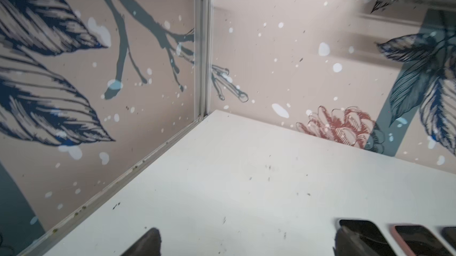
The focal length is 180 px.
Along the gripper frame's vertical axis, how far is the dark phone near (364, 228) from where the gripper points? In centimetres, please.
Down: 18.4 centimeters.
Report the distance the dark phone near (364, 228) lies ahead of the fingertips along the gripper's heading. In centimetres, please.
Approximately 14.1 centimeters.
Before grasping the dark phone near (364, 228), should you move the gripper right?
Yes.
